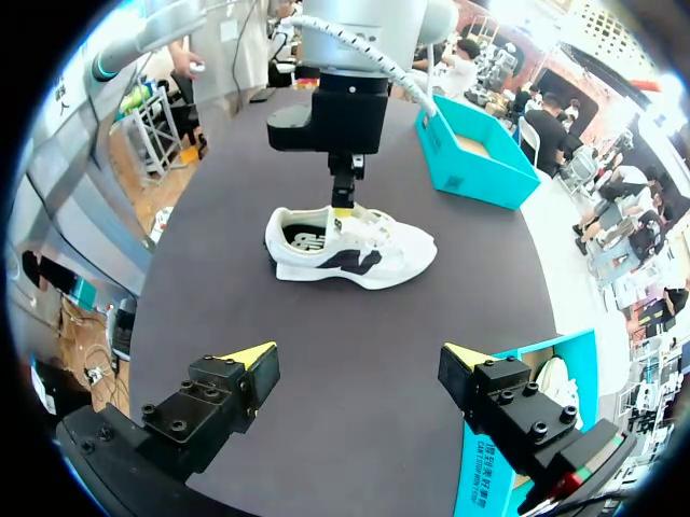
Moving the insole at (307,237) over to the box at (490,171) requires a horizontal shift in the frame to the right.
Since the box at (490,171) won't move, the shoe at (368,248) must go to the right in the image to meet it.
